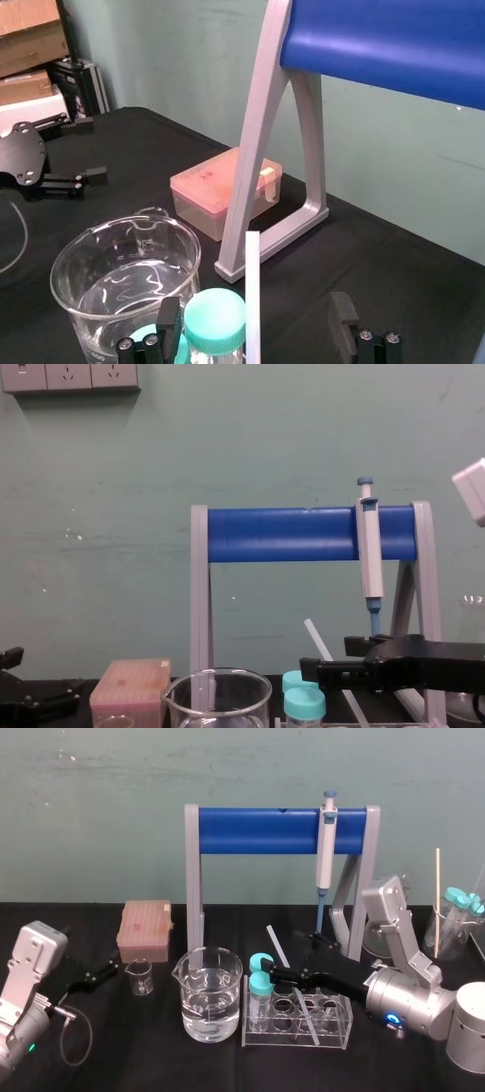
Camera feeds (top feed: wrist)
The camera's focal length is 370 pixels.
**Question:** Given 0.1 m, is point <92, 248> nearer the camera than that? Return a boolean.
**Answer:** False

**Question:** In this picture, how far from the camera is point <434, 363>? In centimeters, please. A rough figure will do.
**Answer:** Its depth is about 30 cm.

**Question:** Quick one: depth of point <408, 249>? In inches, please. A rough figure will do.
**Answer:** Roughly 16 in.

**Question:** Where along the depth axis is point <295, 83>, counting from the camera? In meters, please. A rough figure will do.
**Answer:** It's 0.34 m away.

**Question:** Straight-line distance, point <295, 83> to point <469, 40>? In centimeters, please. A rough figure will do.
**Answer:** 15 cm or so.

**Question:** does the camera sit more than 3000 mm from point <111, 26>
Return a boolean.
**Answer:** False

